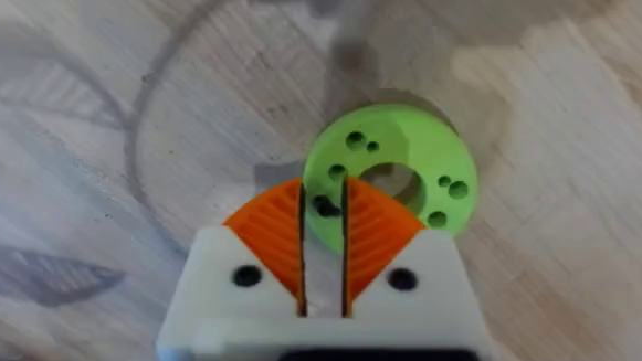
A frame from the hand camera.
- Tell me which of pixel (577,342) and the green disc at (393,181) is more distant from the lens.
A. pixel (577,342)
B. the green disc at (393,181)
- A. pixel (577,342)
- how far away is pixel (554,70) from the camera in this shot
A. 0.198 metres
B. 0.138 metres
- A. 0.198 metres
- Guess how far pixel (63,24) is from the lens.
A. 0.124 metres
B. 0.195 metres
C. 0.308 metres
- B. 0.195 metres
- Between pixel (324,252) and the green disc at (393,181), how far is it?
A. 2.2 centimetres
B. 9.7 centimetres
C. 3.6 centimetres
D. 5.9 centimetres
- D. 5.9 centimetres
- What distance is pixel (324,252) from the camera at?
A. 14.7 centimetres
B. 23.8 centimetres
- B. 23.8 centimetres
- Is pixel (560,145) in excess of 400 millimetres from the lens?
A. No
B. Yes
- A. No
